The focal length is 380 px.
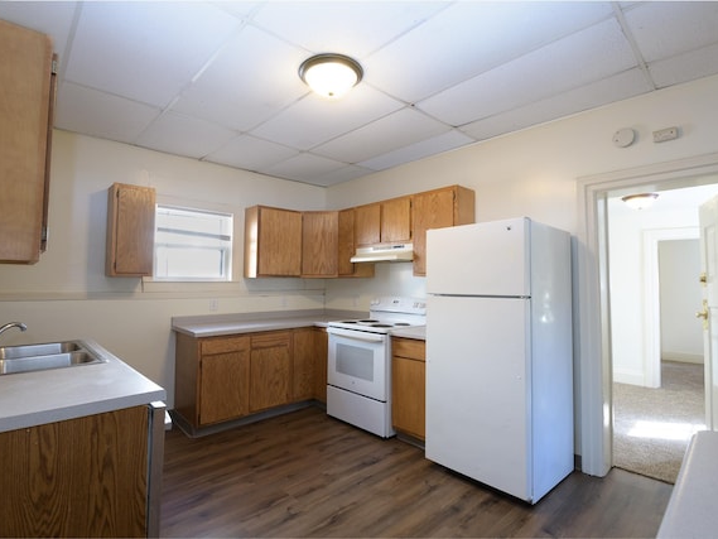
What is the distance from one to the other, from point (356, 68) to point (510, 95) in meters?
1.03

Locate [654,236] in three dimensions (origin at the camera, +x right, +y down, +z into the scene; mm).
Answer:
(3853, -429, 5075)

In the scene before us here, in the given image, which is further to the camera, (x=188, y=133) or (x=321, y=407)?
(x=321, y=407)

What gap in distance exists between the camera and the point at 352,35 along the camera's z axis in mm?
1862

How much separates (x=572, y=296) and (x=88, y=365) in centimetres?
295

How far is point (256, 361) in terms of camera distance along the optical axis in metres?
3.43

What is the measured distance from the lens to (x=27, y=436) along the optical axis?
1.18 meters

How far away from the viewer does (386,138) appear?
3.18m

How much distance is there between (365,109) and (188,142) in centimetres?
161

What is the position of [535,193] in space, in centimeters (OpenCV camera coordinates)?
(134, -58, 294)

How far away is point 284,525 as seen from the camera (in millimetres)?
2006

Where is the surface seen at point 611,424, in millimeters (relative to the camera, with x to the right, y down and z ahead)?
(1753, 1080, 2695)

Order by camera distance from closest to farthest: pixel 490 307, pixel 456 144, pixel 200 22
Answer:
pixel 200 22
pixel 490 307
pixel 456 144

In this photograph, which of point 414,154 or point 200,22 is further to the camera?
point 414,154

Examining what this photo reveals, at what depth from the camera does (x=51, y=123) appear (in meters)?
1.31

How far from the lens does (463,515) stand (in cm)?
213

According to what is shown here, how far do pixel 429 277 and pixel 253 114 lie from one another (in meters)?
1.72

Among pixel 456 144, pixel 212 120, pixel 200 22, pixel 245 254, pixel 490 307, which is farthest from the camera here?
pixel 245 254

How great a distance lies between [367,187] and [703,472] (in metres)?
3.71

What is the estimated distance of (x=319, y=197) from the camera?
15.7 ft

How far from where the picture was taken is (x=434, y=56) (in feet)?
6.65

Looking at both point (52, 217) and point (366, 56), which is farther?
point (52, 217)

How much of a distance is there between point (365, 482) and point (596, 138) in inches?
109
